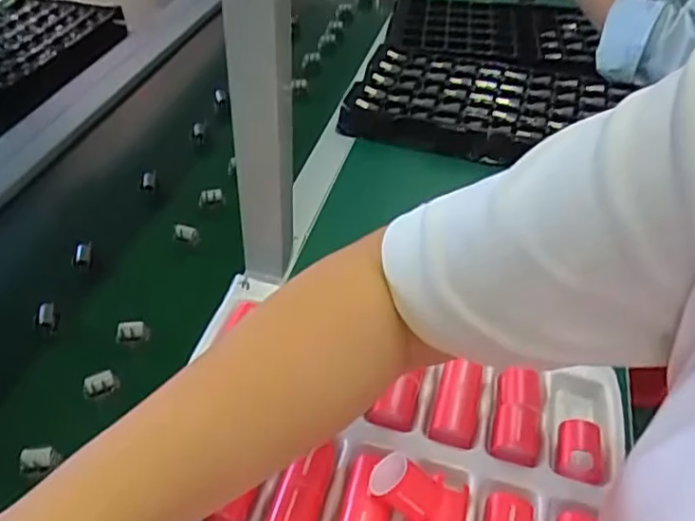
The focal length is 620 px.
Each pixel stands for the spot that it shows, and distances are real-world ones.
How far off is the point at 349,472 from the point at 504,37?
0.721 meters

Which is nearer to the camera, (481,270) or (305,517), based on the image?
(481,270)

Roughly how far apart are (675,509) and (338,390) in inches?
5.92

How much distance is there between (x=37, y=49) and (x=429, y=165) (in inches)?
25.09

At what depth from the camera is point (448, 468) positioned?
0.430 metres

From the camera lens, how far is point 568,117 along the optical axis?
0.788 metres

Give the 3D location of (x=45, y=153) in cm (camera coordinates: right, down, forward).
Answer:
(-39.3, -13.8, 77.5)

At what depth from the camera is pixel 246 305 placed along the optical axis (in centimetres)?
51.5

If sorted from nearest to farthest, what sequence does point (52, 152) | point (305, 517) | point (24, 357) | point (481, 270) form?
point (481, 270) → point (305, 517) → point (52, 152) → point (24, 357)

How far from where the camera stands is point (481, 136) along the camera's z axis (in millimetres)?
745

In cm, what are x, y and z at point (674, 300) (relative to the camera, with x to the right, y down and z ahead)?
(13.6, 1.8, 27.6)

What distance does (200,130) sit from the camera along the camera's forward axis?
29.75 inches

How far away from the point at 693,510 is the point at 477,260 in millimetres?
131

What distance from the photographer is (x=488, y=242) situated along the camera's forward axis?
303 millimetres

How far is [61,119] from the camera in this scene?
772mm

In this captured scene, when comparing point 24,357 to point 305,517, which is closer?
point 305,517

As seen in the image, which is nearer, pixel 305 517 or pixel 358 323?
pixel 358 323

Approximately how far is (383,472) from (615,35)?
0.705 metres

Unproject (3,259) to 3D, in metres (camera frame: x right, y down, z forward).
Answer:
(-0.500, -0.002, 0.852)

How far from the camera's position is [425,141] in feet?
2.514

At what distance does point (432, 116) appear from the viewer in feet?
2.514

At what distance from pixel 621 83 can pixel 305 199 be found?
1.392 ft

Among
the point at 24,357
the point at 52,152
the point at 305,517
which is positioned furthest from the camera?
the point at 24,357
